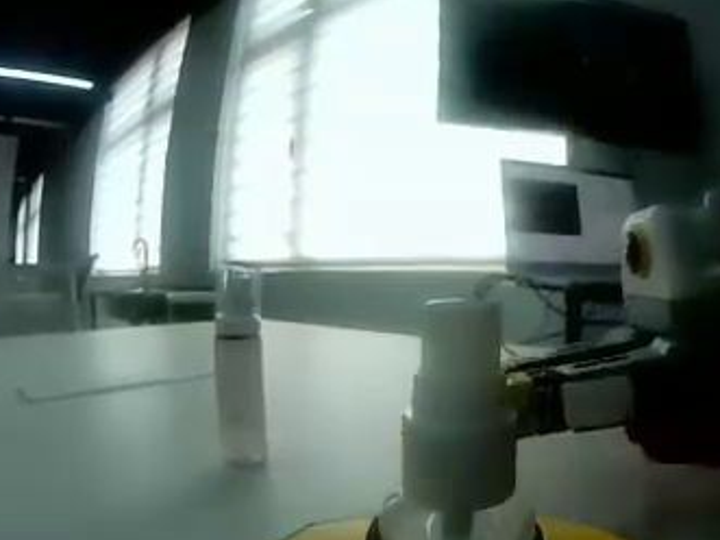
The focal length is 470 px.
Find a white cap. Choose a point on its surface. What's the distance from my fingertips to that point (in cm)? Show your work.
Where the fingertips would meet: at (420, 504), depth ≈ 12.4 cm
White cap: at (457, 421), depth ≈ 8.2 cm
Forward = object depth − fingertip depth = 8.2 − 12.4 = -4.2 cm
Right of the fingertips ≈ 0.8 cm
Down from the fingertips ≈ -3.3 cm
Total distance = √(forward² + right² + down²) = √((-4.2)² + 0.8² + (-3.3)²) = 5.4 cm
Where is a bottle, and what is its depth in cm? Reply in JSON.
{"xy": [457, 534], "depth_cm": 8.1}
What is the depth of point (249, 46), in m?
2.09
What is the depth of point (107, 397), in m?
0.39
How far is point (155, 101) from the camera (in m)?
2.72
